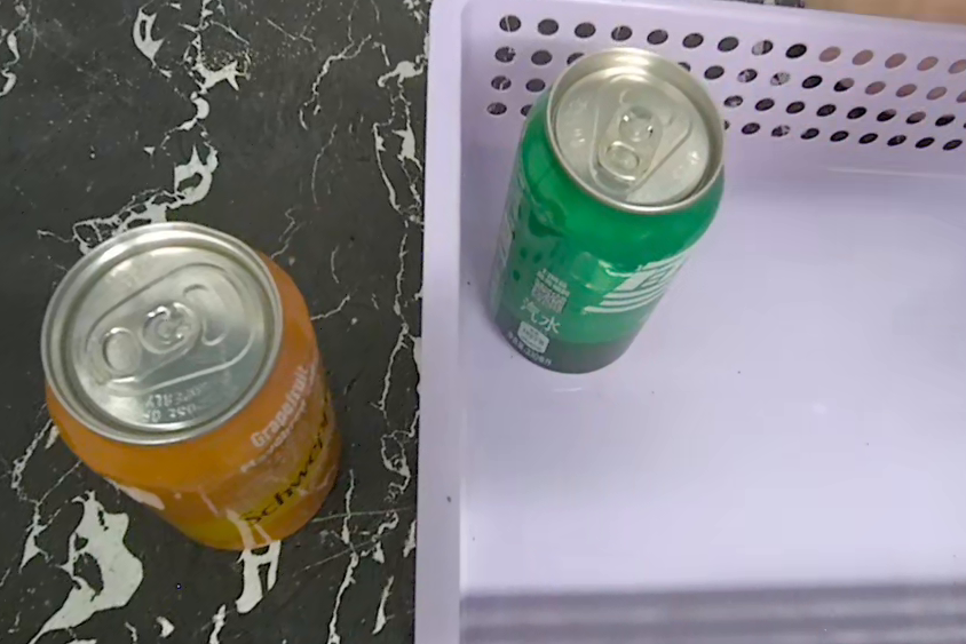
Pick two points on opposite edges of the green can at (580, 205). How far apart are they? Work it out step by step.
Actual span: about 6.0 cm
Edges: (509, 189), (703, 234)
Span in the image = sqrt((703 - 509)^2 + (234 - 189)^2) = 199 px
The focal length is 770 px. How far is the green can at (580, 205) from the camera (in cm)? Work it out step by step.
Depth = focal length * actual span / span in the image = 770 * 6.0 / 199 = 23.2 cm
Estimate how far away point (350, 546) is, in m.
0.280
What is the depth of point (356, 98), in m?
0.352
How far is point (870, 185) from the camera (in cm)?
37.5
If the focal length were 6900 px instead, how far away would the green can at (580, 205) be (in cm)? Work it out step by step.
Depth = focal length * actual span / span in the image = 6900 * 6.0 / 199 = 208.0 cm
